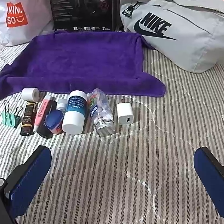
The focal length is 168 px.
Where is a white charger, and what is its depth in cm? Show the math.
Position in the image: (125, 117)
Edge pixels: (123, 101), (126, 124)
Size in pixels = √((126 - 123)² + (124 - 101)²) = 23 px
Real size ≈ 4.0 cm
Distance = focal length × real size / size in pixels = 168 × 4.0 / 23 = 29.2 cm
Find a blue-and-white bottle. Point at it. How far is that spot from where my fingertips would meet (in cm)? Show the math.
Where the fingertips would meet: at (124, 145), depth ≈ 12.9 cm
Blue-and-white bottle: at (74, 111), depth ≈ 27.0 cm
Ahead = object depth - fingertip depth = 27.0 - 12.9 = 14.1 cm
Right of the fingertips ≈ -8.2 cm
Down from the fingertips ≈ -1.7 cm
Straight-line distance = √(ahead² + right² + down²) = √(14.1² + (-8.2)² + (-1.7)²) = 16.4 cm
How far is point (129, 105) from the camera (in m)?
0.293
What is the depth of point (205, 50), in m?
0.329
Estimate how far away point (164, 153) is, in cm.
25.5
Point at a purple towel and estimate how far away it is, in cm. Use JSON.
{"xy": [75, 64], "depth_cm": 40.4}
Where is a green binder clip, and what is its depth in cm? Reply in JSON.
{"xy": [10, 118], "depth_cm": 28.0}
